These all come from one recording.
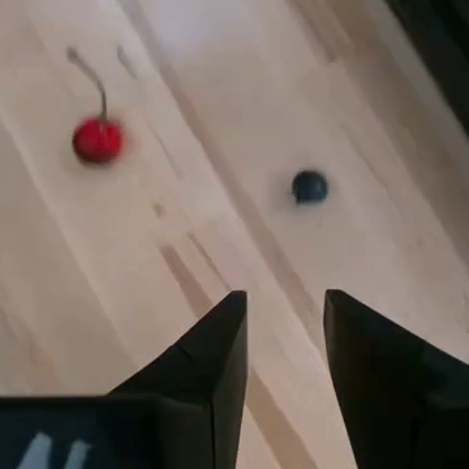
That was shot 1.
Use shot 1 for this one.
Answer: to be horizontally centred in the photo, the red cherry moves right.
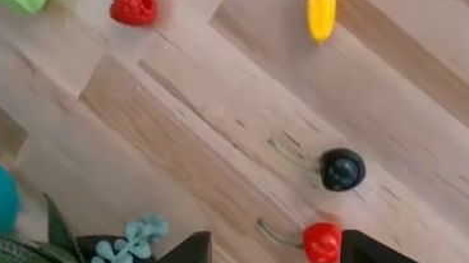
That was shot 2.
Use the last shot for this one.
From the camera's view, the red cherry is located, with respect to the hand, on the right.
